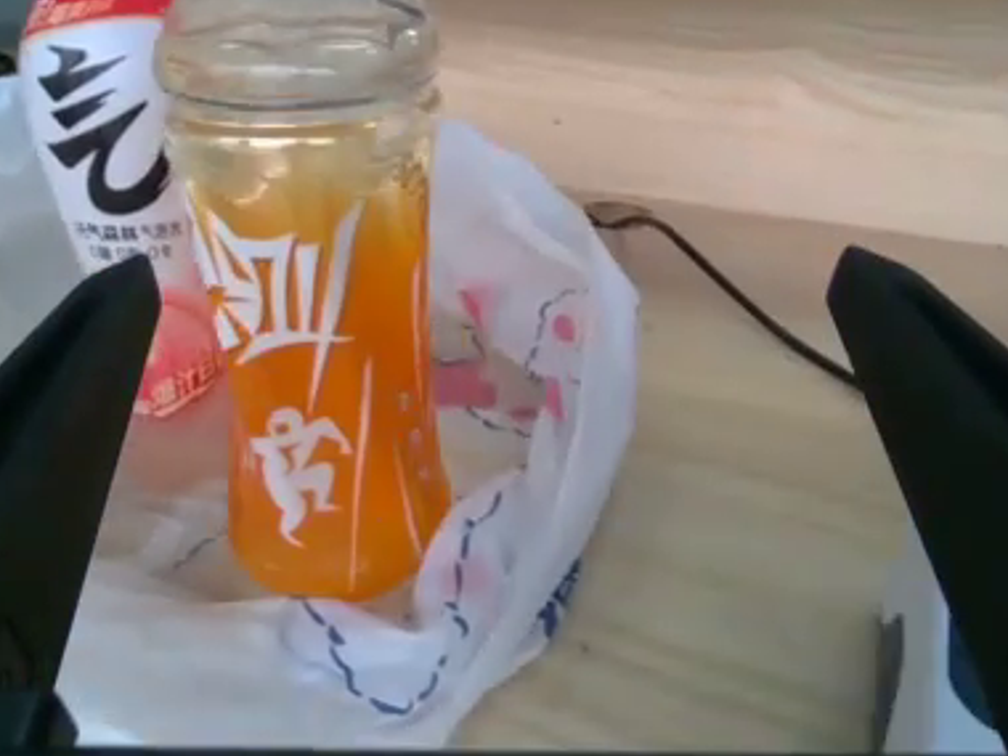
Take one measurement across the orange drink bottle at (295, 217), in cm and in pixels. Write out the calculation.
Real span ≈ 5.4 cm
Edge pixels: (194, 221), (424, 214)
Span in the image = √((424 - 194)² + (221 - 214)²) = 230 px
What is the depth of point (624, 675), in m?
0.25
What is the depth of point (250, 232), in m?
0.20
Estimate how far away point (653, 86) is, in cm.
54.8
